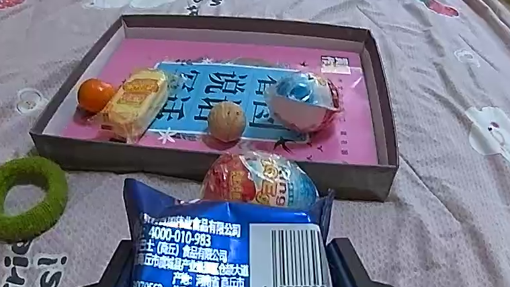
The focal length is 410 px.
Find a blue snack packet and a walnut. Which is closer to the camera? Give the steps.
Blue snack packet: pixel (234, 277), depth ≈ 9.5 cm
Walnut: pixel (226, 121), depth ≈ 33.6 cm
Comparison: 9.5 < 33.6
Closer: blue snack packet
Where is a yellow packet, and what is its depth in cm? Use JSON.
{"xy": [138, 95], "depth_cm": 36.2}
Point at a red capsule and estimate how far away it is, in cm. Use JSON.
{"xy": [259, 180], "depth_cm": 25.3}
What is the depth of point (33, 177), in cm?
30.8
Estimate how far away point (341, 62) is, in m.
0.442
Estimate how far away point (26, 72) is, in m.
0.436
